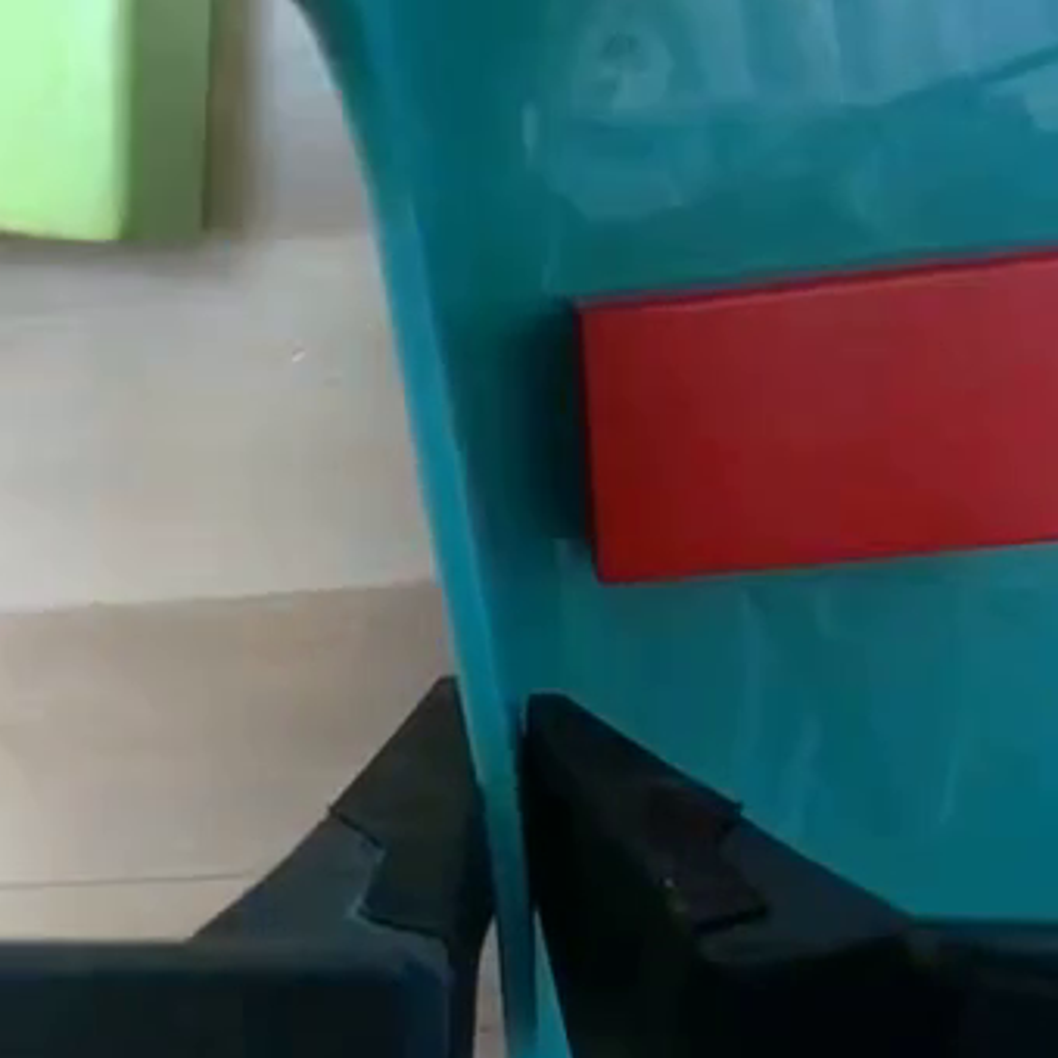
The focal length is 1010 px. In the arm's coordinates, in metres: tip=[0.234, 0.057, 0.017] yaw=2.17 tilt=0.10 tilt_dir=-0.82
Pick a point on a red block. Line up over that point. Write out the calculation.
Red block: at (891, 409)
Spot straight below the gripper: (504, 655)
Error right in the picture ≈ 0.037 m
Error up in the picture ≈ 0.035 m
Picture right, in the arm's axes = (cos(yaw), sin(yaw)) = (cos(2.17), sin(2.17)) = (-0.564, 0.826)
Picture up, in the arm's axes = (-sin(yaw), cos(yaw)) = (-0.826, -0.564)
Move = error right × picture right + error up × picture up = 0.037 × (-0.564, 0.826) + 0.035 × (-0.826, -0.564) = (-0.050, 0.011) m
New position = tip + move = (0.234, 0.057) + (-0.050, 0.011) = (0.184, 0.068) m
Length of the move = √((-0.050)² + 0.011²) = 0.051 m
Lined up before the move (within 0.02 m)? 0.051 ≥ 0.02, so no
